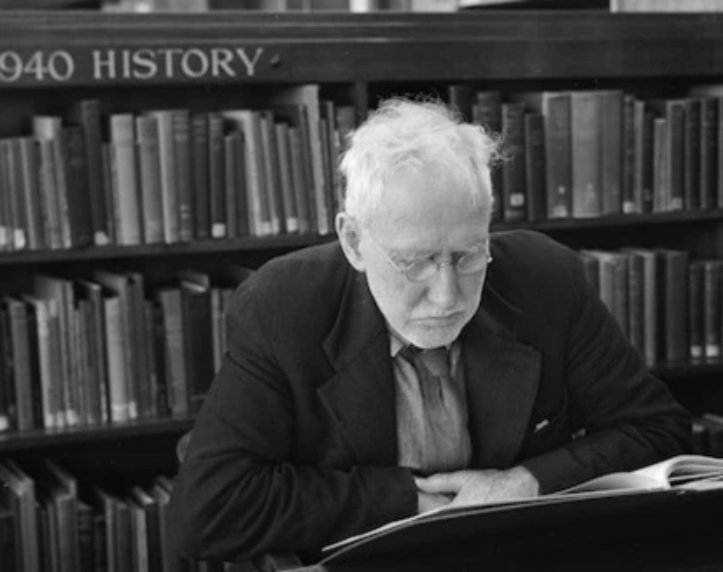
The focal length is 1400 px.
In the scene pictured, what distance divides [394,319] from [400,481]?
18cm

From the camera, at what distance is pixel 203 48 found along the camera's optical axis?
2.61 meters

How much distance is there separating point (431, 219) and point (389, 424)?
10.5 inches

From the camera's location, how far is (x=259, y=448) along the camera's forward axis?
1.55 meters

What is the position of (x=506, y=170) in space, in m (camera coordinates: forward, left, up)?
(2.90, -0.30, 0.24)

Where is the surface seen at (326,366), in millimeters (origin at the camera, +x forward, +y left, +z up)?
(1602, 40, -92)

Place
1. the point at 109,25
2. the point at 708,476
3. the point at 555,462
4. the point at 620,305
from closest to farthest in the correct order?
the point at 708,476 < the point at 555,462 < the point at 109,25 < the point at 620,305

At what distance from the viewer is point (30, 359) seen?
102 inches

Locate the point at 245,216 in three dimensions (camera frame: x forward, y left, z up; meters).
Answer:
(2.68, 0.22, 0.13)

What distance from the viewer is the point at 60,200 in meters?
2.58

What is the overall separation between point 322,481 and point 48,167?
1239 millimetres

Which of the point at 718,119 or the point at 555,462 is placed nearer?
the point at 555,462

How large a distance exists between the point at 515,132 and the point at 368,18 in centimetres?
40

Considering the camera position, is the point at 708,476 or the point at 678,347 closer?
the point at 708,476

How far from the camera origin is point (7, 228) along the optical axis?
256 cm

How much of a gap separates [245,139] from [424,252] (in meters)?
1.22

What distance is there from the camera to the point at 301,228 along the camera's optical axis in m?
2.70

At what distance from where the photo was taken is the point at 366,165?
1.51m

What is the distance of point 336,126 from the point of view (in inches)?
108

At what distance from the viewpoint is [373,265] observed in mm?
1543

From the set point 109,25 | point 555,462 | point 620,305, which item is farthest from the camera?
point 620,305

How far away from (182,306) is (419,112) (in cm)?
123

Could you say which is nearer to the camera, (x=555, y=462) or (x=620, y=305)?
(x=555, y=462)
